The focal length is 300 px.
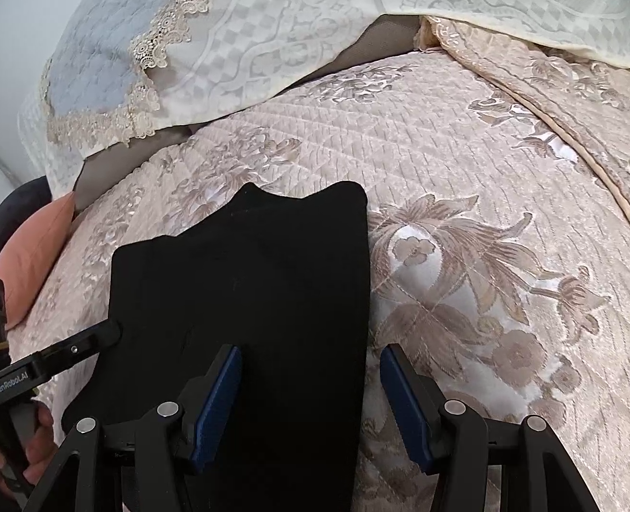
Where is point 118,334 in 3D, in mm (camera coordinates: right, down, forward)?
(-135, 52, 165)

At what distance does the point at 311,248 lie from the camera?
148 millimetres

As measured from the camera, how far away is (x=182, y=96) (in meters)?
0.484

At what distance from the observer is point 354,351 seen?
113mm

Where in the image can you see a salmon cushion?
[38,261]

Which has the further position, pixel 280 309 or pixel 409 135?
pixel 409 135

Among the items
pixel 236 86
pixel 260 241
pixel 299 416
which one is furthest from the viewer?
pixel 236 86

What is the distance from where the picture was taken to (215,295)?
0.490 feet

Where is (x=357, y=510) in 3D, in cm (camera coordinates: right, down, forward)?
(1.7, 9.6, 8.0)

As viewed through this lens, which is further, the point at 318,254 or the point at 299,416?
the point at 318,254

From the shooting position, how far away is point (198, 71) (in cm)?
43.7

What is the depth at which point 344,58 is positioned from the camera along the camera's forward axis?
0.389 meters

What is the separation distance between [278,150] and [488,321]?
25.2 cm

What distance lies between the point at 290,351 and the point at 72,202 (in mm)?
807

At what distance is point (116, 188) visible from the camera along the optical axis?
603 mm

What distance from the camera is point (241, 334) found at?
13.1 cm

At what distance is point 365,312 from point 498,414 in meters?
0.070

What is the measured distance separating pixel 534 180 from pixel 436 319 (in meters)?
0.109
